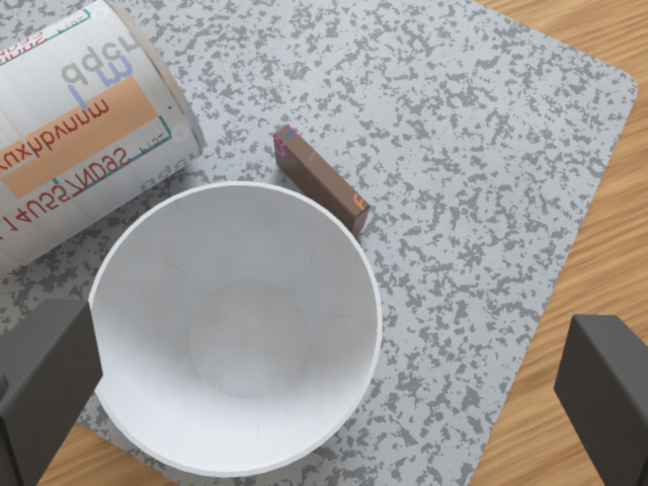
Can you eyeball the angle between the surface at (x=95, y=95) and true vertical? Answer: 62 deg.
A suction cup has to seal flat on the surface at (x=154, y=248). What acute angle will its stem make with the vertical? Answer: 73 deg.
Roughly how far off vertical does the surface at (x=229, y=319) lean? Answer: 90 deg.
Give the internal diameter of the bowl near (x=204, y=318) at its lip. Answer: 0.100 m.
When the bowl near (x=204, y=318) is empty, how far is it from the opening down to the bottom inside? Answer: 0.052 m.
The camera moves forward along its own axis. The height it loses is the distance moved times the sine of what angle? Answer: 73 deg.
